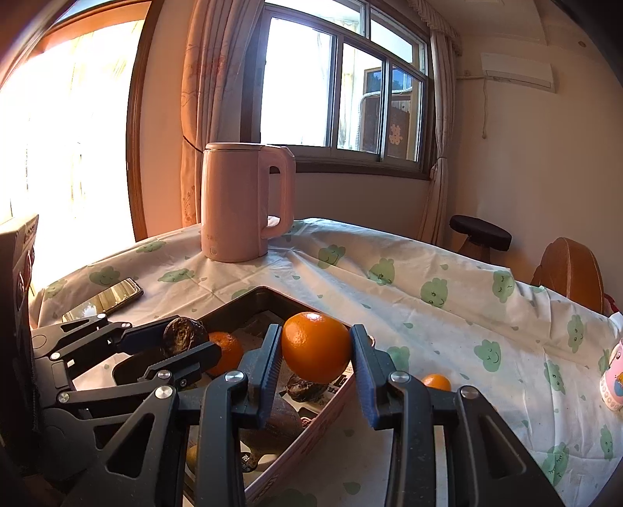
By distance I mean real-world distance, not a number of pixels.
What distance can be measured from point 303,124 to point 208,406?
1484 millimetres

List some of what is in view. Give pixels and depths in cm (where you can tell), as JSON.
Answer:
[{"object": "stool", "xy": [479, 233], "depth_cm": 157.1}, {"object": "small orange", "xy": [435, 382]}, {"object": "large orange", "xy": [316, 353], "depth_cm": 10.0}, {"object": "pink cup", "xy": [613, 383]}]

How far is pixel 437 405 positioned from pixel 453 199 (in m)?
2.649

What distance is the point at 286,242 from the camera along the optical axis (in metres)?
0.483

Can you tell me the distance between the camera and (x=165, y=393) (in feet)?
0.204

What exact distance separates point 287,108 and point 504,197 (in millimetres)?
2063

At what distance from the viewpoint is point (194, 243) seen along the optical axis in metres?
0.460

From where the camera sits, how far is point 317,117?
1.270m

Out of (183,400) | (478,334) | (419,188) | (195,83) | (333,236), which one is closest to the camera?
(183,400)

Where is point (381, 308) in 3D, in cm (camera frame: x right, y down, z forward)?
(9.2, 5.5, 31.9)

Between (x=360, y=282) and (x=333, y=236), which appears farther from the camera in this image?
(x=333, y=236)

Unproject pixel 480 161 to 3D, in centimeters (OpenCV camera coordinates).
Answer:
(165.1, -106.2, 177.2)

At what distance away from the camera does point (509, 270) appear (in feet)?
1.039

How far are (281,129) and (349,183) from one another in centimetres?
56.8

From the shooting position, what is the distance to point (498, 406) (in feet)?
0.534

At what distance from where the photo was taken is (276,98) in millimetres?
1061

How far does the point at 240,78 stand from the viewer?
0.799m

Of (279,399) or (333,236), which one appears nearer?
(279,399)
